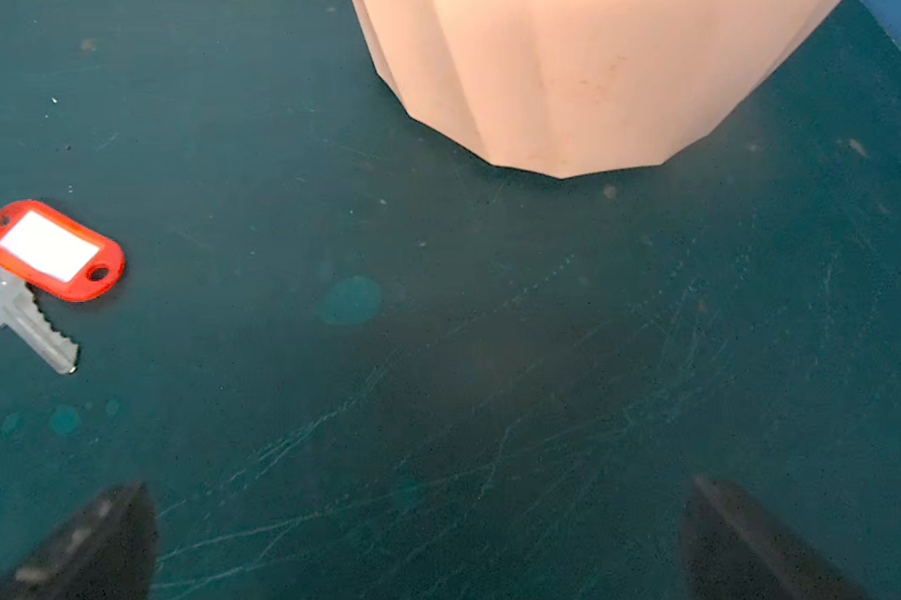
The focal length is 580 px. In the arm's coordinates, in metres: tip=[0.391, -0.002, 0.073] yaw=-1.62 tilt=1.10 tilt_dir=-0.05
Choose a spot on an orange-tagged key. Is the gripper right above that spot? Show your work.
Orange-tagged key: at (34, 239)
Where the gripper would land: (405, 587)
Offset right in the picture ≈ -0.126 m
Offset up in the picture ≈ 0.092 m
Picture right, in the arm's axes = (cos(yaw), sin(yaw)) = (cos(-1.62), sin(-1.62)) = (-0.049, -0.999)
Picture up, in the arm's axes = (-sin(yaw), cos(yaw)) = (0.999, -0.049)
Move = offset right * picture right + offset up * picture up = -0.126 * (-0.049, -0.999) + 0.092 * (0.999, -0.049) = (0.098, 0.121) m
New position = tip + move = (0.391, -0.002) + (0.098, 0.121) = (0.489, 0.119) m
Distance to move = sqrt(0.098^2 + 0.121^2) = 0.156 m
Lined up (within 0.02 m)? 0.156 >= 0.02, so no
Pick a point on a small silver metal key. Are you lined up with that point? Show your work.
Small silver metal key: at (0, 300)
Where the gripper would land: (405, 587)
Offset right in the picture ≈ -0.132 m
Offset up in the picture ≈ 0.073 m
Picture right, in the arm's axes = (cos(yaw), sin(yaw)) = (cos(-1.62), sin(-1.62)) = (-0.049, -0.999)
Picture up, in the arm's axes = (-sin(yaw), cos(yaw)) = (0.999, -0.049)
Move = offset right * picture right + offset up * picture up = -0.132 * (-0.049, -0.999) + 0.073 * (0.999, -0.049) = (0.079, 0.128) m
New position = tip + move = (0.391, -0.002) + (0.079, 0.128) = (0.470, 0.126) m
Distance to move = sqrt(0.079^2 + 0.128^2) = 0.150 m
Lined up (within 0.02 m)? 0.150 >= 0.02, so no
